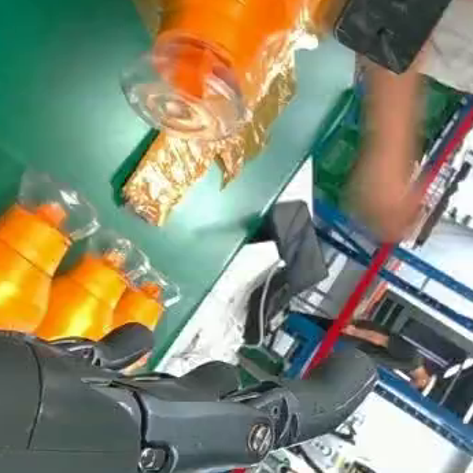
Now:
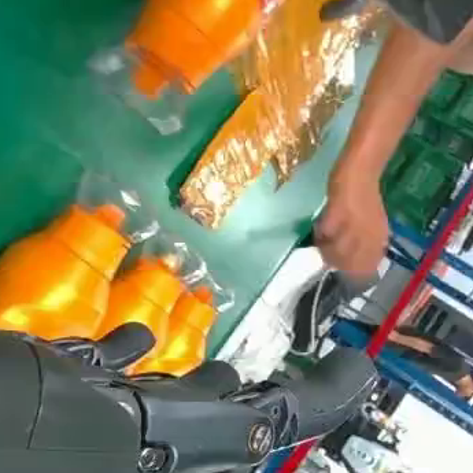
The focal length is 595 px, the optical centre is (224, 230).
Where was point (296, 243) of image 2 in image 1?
[245, 239]
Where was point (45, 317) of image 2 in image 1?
out of view
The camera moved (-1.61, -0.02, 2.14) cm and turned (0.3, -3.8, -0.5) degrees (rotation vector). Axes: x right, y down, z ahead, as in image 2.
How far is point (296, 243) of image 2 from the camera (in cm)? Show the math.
In image 1: (245, 239)
Lens distortion: small
With the camera's turn undone = (245, 239) rotated by (-0.3, 3.8, 0.5) degrees = (285, 243)
Disparity in x = 285 - 296 = -11 px
Pixels from centre = 285 - 224 = 61 px
Depth = (focal length * move right - pixels from centre * move ahead) / disparity = (595 * (-1.61) - 61 * 2.14) / (-11) = (-957.95 - 130.54) / (-11) = -1088.49 / (-11) = 99.0 cm
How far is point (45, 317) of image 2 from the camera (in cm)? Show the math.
In image 1: out of view, so can't triangulate
Estimated depth: about 36.1 cm
